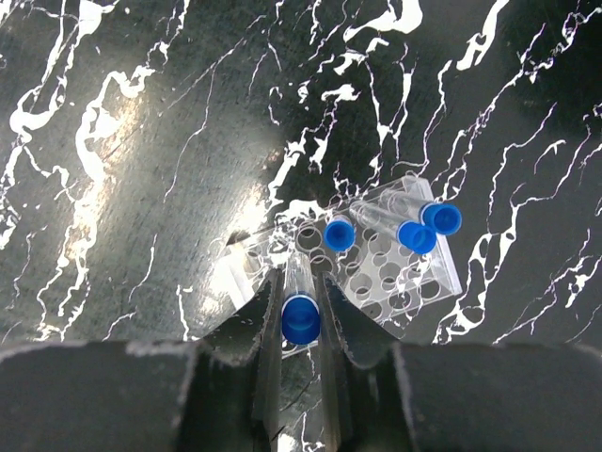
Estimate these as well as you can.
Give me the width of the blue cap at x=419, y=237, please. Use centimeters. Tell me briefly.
The blue cap at x=419, y=237 is approximately 1.1 centimetres in width.
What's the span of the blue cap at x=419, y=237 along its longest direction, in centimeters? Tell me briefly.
Measured end to end, the blue cap at x=419, y=237 is approximately 1.7 centimetres.
